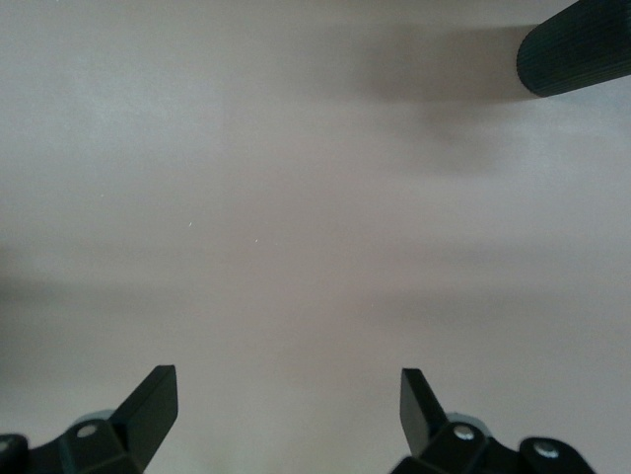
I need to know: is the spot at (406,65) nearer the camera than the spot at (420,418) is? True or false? false
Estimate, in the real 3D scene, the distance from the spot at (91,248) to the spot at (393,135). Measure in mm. 473 mm
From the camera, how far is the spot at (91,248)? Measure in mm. 563 mm
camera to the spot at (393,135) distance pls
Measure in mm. 541 mm
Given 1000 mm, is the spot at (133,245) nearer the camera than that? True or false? true
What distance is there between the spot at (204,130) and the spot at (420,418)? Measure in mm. 501 mm
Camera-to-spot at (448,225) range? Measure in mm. 569 mm
